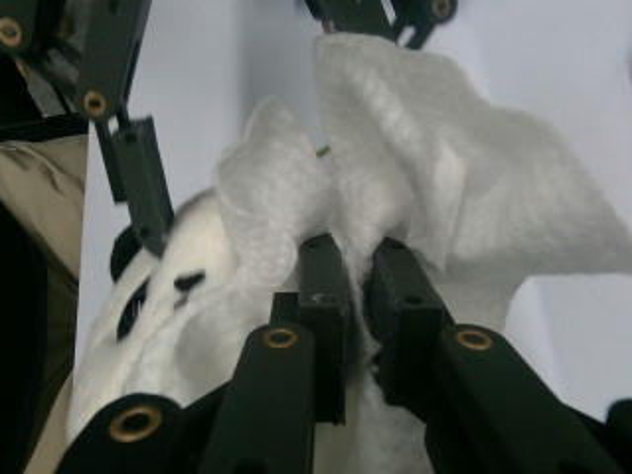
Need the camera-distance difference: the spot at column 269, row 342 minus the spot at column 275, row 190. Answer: -1.2 inches
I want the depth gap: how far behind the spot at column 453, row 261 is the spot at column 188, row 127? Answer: 5.6 inches
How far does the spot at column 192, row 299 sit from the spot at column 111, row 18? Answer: 2.8 inches
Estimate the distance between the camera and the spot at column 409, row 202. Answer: 4.2 inches
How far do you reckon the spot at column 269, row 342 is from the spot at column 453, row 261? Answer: 2.2 inches
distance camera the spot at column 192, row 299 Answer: 3.6 inches
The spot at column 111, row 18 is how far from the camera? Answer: 4.1 inches
